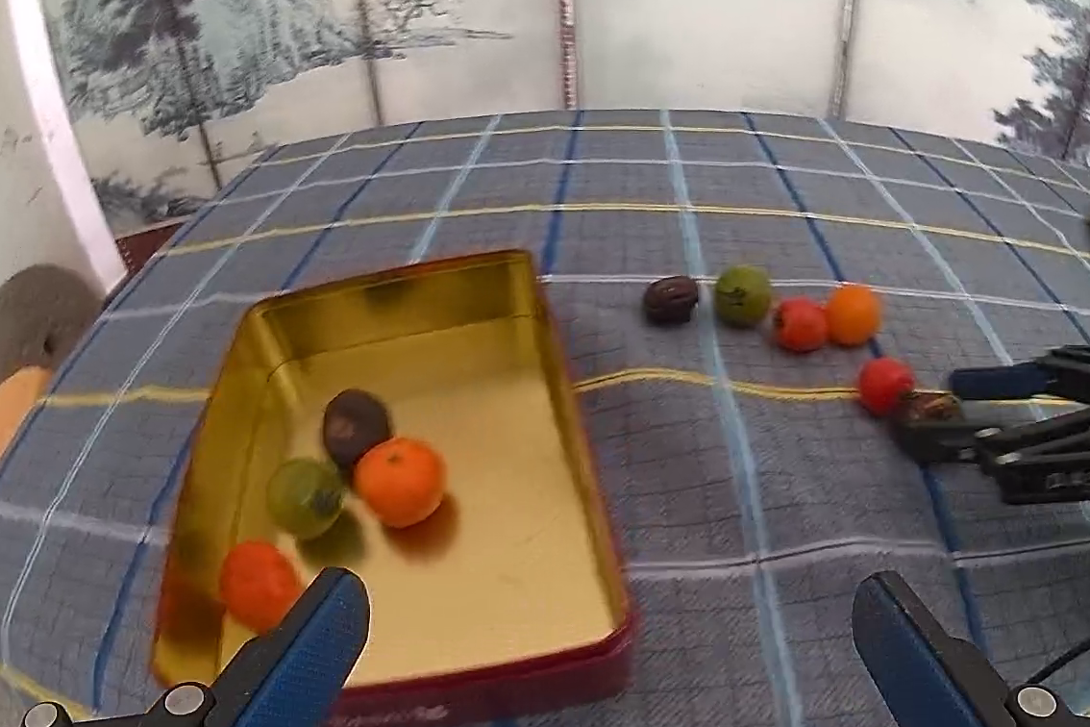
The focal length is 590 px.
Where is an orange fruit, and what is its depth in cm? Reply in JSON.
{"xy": [400, 478], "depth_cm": 23.4}
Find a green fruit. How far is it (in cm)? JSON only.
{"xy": [741, 295], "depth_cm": 33.0}
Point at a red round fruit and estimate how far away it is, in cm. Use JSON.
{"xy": [885, 378], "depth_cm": 28.3}
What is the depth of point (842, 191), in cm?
50.3
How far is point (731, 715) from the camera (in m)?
0.190
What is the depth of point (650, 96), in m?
0.956
